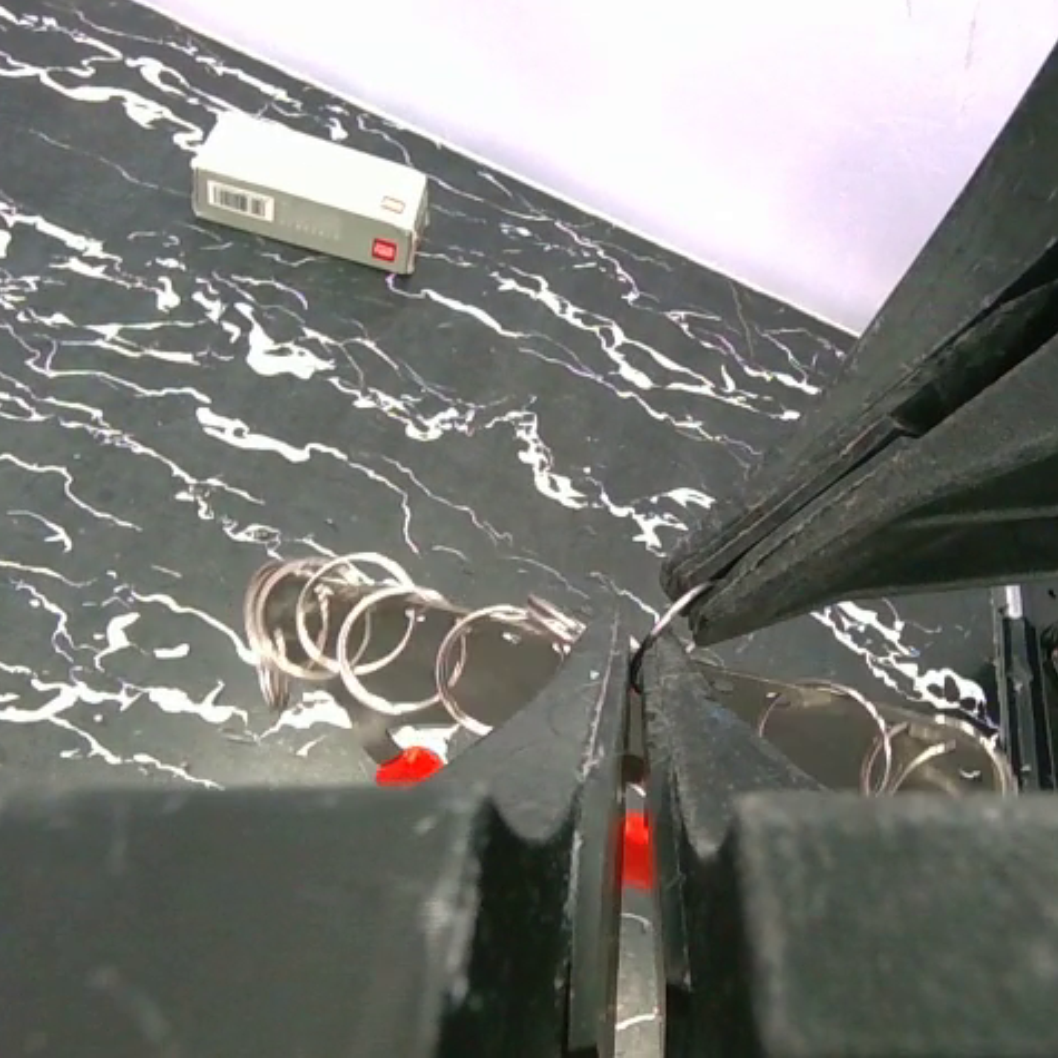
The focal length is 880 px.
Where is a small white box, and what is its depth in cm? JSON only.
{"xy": [268, 179], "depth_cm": 44.9}
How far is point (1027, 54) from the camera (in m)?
0.512
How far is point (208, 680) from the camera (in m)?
0.325
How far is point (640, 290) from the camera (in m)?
0.565
